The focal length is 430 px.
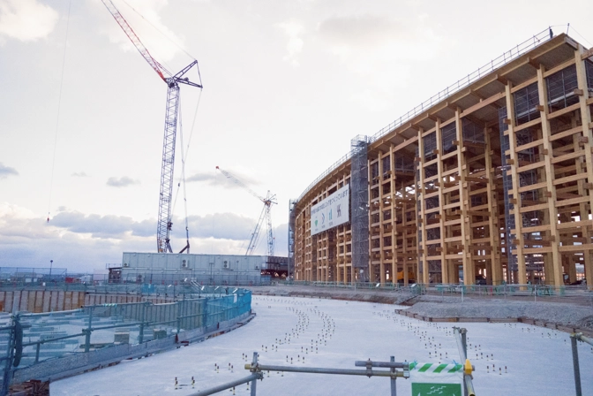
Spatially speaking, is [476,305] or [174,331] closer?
[174,331]

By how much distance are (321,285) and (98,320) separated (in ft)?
198

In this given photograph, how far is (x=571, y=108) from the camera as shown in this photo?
34.8 meters

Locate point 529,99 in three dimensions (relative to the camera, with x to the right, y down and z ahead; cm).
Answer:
(2197, -930, 4062)

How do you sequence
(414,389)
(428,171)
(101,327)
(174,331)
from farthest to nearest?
(428,171), (174,331), (101,327), (414,389)

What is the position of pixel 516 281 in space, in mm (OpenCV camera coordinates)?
(28321, 10727, 55312)

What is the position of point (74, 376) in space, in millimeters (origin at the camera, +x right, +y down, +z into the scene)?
(-6077, 4893, 11773)

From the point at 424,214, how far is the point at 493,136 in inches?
483

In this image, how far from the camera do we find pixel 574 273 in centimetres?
4816

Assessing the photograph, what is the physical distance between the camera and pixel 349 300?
165ft

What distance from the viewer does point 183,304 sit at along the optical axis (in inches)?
724

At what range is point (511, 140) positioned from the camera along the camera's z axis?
39.7m

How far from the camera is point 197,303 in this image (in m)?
19.7

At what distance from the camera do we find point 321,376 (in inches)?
462

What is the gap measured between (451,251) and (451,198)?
7977 millimetres

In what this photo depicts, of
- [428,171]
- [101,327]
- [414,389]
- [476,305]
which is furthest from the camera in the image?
[428,171]

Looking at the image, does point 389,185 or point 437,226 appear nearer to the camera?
point 437,226

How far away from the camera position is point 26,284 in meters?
50.4

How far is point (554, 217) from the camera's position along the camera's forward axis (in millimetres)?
35469

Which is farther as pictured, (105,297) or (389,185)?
(389,185)

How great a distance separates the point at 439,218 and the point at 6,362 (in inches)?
1886

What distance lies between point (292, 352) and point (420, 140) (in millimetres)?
43223

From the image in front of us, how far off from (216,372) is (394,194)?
50507 mm
